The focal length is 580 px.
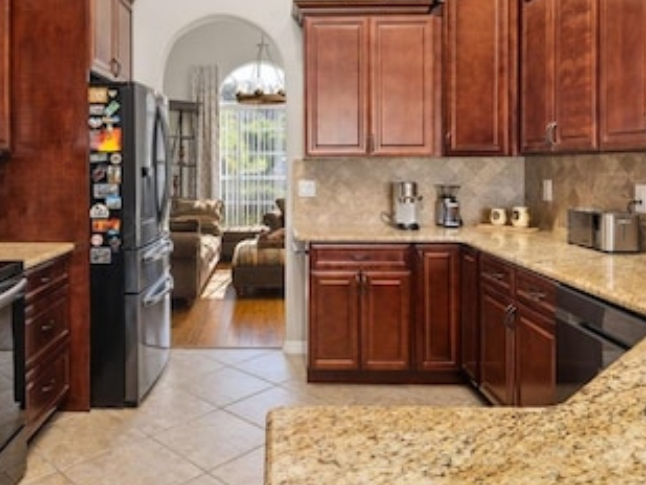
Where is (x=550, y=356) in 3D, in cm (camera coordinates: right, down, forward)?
(94, 46, 267)

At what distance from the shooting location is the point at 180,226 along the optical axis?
5.80 m

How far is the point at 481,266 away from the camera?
3345 mm

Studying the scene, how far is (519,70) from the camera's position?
11.5ft

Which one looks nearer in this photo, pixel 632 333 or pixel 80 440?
pixel 632 333

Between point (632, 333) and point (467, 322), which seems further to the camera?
point (467, 322)

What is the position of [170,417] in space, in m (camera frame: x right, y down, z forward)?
(-0.83, 0.92, 3.16)

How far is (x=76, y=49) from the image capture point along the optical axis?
288cm

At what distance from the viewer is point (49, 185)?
2.98 m

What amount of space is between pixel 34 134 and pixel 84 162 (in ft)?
1.03

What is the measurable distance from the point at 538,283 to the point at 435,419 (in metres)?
1.88

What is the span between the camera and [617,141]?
8.49ft

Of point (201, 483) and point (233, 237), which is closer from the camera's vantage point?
point (201, 483)

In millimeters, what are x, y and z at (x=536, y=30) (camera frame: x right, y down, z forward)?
(1174, -1199, 3271)

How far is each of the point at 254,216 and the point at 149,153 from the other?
18.9ft

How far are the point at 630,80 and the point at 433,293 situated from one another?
1596mm

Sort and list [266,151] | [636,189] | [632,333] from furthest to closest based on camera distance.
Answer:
[266,151] > [636,189] > [632,333]

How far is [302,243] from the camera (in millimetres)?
3998

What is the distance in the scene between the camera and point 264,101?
7.20 metres

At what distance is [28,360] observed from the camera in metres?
2.61

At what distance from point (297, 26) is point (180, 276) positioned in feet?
8.59

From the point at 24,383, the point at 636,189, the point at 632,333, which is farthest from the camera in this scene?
the point at 636,189

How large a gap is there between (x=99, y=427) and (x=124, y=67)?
225cm
